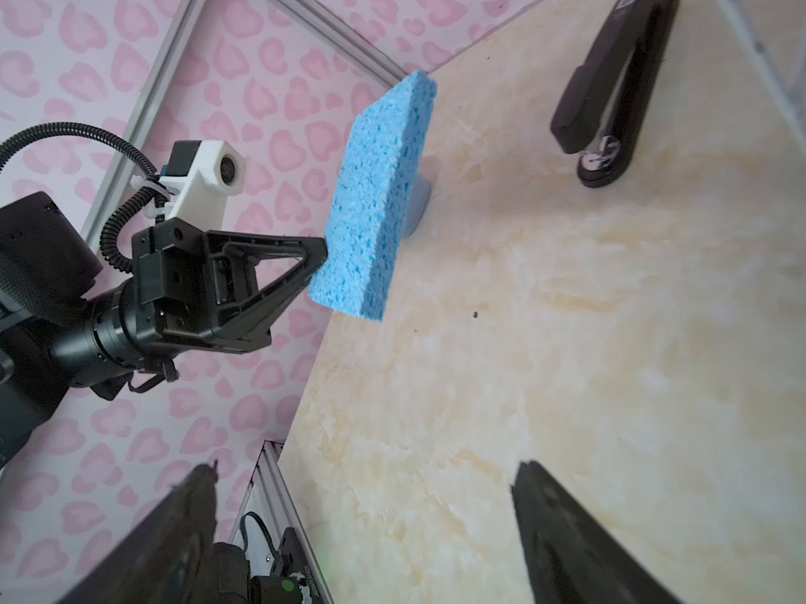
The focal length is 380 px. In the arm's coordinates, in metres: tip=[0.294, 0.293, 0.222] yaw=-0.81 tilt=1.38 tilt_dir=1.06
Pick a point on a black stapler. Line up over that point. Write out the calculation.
Black stapler: pixel (625, 55)
Going straight down, the gripper lands at: (730, 557)
Offset right in the image ≈ 0.113 m (measured parallel to the ground, though from here the point appears left of the landing spot)
Offset up in the image ≈ 0.282 m
Image right, in the arm's axes = (cos(yaw), sin(yaw)) = (cos(-0.81), sin(-0.81)) = (0.689, -0.724)
Image up, in the arm's axes = (-sin(yaw), cos(yaw)) = (0.724, 0.689)
Move = offset right · image right + offset up · image up = 0.113 · (0.689, -0.724) + 0.282 · (0.724, 0.689) = (0.282, 0.112) m
Goal = tip + move = (0.294, 0.293) + (0.282, 0.112) = (0.576, 0.405) m
Distance to move = √(0.282² + 0.112²) = 0.303 m
Lined up before the move (within 0.02 m)? 0.303 ≥ 0.02, so no
